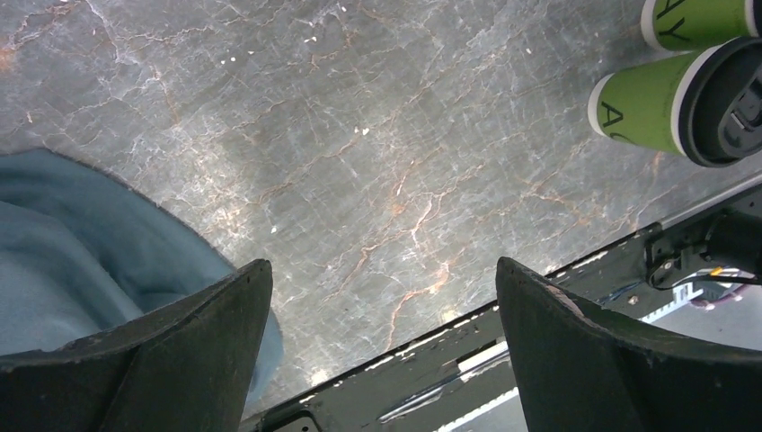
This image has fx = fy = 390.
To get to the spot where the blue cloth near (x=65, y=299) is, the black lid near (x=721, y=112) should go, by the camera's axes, 15.5 inches to the left, 4.5 inches down and 2.3 inches back.
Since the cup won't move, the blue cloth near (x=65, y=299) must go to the right in the image to meet it.
